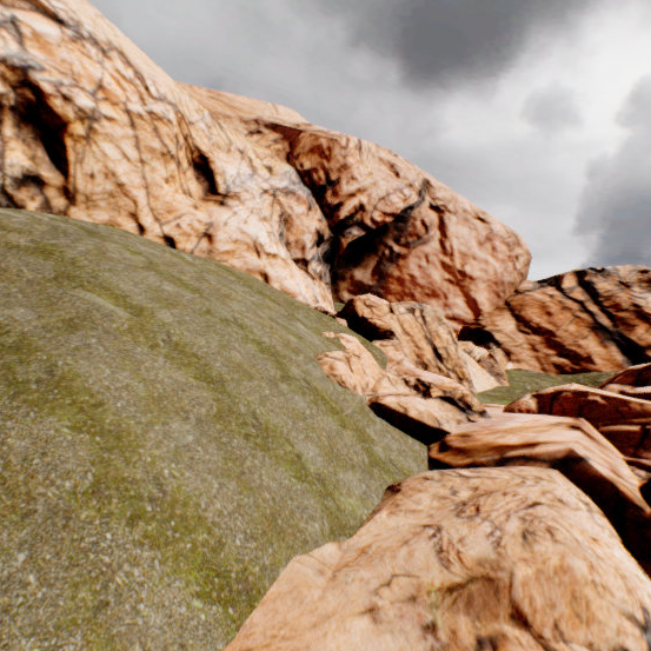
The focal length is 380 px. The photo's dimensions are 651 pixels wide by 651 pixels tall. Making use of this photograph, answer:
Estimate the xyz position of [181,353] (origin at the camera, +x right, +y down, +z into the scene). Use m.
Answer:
(-3.78, 0.73, 10.09)

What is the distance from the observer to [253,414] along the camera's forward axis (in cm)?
942

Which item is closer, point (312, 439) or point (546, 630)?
point (546, 630)

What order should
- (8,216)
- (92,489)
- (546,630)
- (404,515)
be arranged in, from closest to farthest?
(546,630) → (92,489) → (404,515) → (8,216)

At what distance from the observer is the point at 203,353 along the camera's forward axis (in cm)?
1055

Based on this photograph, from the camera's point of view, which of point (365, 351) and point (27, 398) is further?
point (365, 351)

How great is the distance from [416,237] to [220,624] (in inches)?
1339

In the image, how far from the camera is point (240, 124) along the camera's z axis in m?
33.8

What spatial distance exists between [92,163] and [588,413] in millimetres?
24073

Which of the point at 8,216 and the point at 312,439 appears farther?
the point at 8,216

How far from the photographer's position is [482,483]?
9155 millimetres

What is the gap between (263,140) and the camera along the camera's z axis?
32818mm

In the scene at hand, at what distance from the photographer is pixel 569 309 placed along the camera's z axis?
33682 millimetres

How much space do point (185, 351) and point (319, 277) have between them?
21.3 metres

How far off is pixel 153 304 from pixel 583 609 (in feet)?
38.3

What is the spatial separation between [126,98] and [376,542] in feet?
73.2

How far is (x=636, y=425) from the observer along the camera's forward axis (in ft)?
42.0

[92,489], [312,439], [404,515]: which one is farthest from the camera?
[312,439]

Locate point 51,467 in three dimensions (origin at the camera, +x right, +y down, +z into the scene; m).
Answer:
(-4.22, 2.19, 5.98)

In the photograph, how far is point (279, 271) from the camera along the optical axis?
2568 centimetres

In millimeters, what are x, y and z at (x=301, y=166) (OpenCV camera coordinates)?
(-1930, -13314, 31236)

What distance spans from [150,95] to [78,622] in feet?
75.8

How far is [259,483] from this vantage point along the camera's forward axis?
770 centimetres
